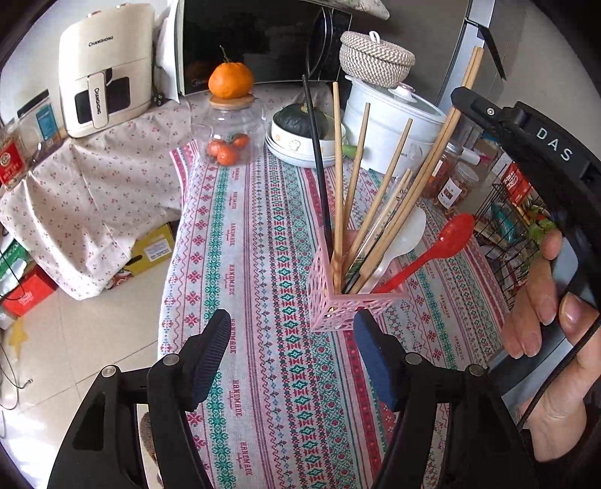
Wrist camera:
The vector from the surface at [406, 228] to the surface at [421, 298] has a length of 0.170 metres.
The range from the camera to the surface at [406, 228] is 0.191 metres.
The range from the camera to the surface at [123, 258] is 0.450 metres.
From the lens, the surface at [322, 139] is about 0.404 metres away.
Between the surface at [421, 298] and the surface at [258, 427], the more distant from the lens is the surface at [421, 298].
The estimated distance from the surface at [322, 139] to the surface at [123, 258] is 0.526 metres.
